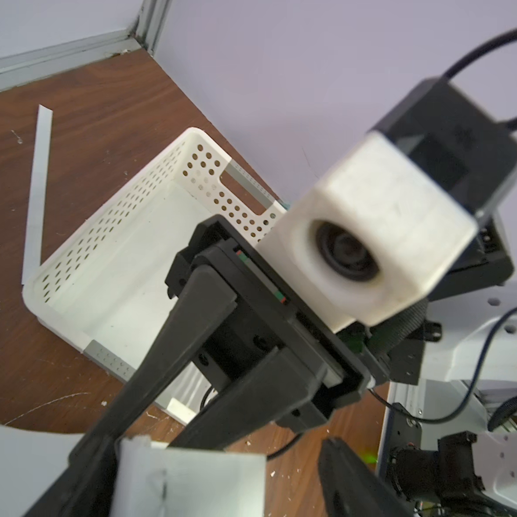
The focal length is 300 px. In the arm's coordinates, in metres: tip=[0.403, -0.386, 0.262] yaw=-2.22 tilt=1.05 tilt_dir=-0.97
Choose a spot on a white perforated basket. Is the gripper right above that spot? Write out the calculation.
White perforated basket: at (94, 292)
Where the gripper would land: (95, 439)
Error right in the image ≈ -0.026 m
Error up in the image ≈ 0.133 m
Image right, in the arm's axes = (cos(yaw), sin(yaw)) = (cos(-2.22), sin(-2.22)) = (-0.605, -0.797)
Image up, in the arm's axes = (-sin(yaw), cos(yaw)) = (0.797, -0.605)
Move = error right · image right + error up · image up = -0.026 · (-0.605, -0.797) + 0.133 · (0.797, -0.605) = (0.122, -0.060) m
Target = tip + move = (0.403, -0.386) + (0.122, -0.060) = (0.525, -0.446) m
Distance to move = √(0.122² + (-0.060)²) = 0.136 m
Lined up (within 0.02 m)? 0.136 ≥ 0.02, so no
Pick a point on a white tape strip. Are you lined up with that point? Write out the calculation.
White tape strip: at (44, 114)
Where the gripper would land: (95, 439)
Error right in the image ≈ -0.126 m
Error up in the image ≈ 0.345 m
Image right, in the arm's axes = (cos(yaw), sin(yaw)) = (cos(-2.22), sin(-2.22)) = (-0.605, -0.797)
Image up, in the arm's axes = (-sin(yaw), cos(yaw)) = (0.797, -0.605)
Move = error right · image right + error up · image up = -0.126 · (-0.605, -0.797) + 0.345 · (0.797, -0.605) = (0.351, -0.108) m
Target = tip + move = (0.403, -0.386) + (0.351, -0.108) = (0.754, -0.494) m
Distance to move = √(0.351² + (-0.108)²) = 0.367 m
Lined up (within 0.02 m)? 0.367 ≥ 0.02, so no
